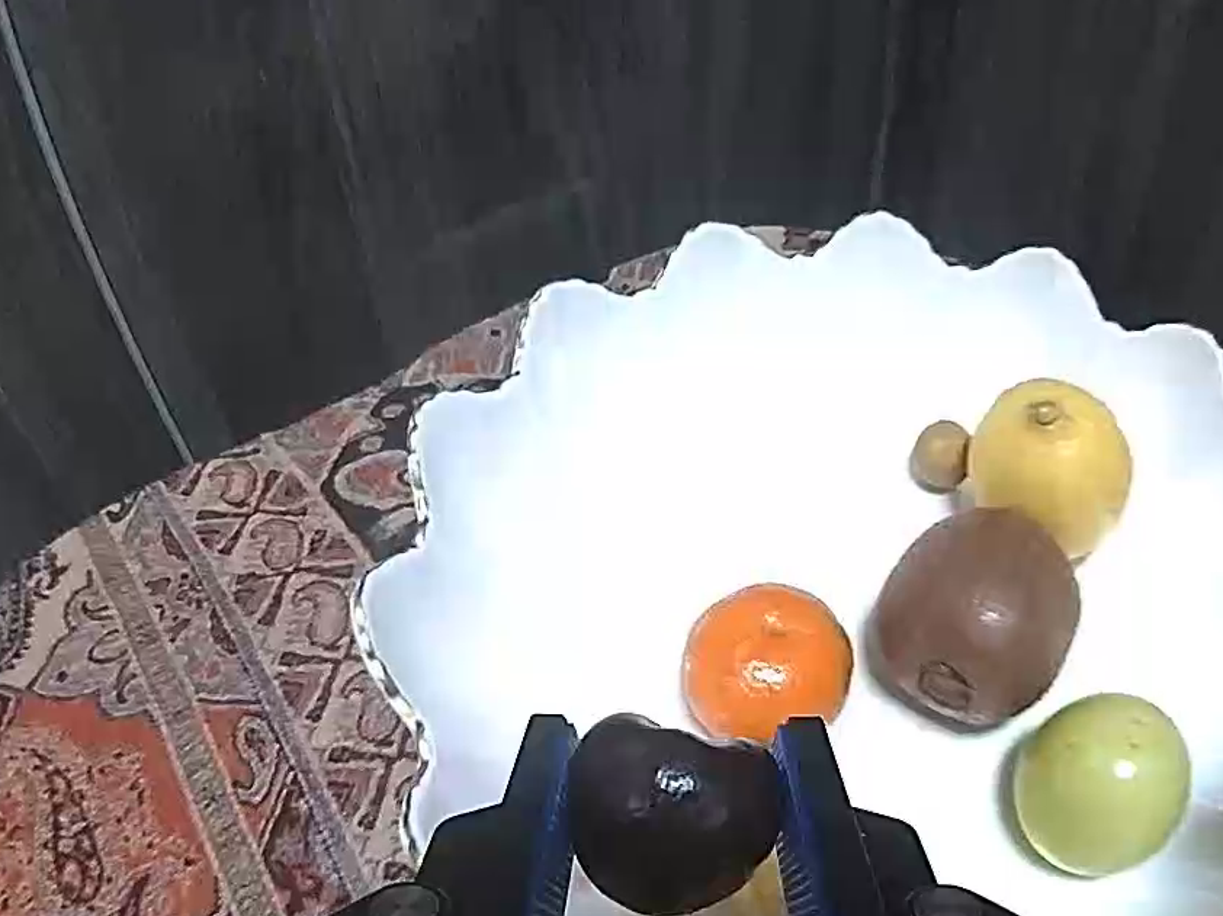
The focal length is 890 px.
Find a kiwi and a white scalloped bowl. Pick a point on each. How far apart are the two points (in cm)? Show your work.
Kiwi: at (978, 614), depth ≈ 22.0 cm
White scalloped bowl: at (696, 437), depth ≈ 29.4 cm
Offset across the image ≈ 8.7 cm
Depth offset = 29.4 − 22.0 = 7.4 cm
Distance = √(offset across the image² + depth offset²) = √(8.7² + 7.4²) = 11.4 cm
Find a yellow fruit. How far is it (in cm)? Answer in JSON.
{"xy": [1050, 450], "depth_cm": 24.2}
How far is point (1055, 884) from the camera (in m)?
0.213
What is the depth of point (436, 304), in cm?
41.1
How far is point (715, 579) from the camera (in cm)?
27.9
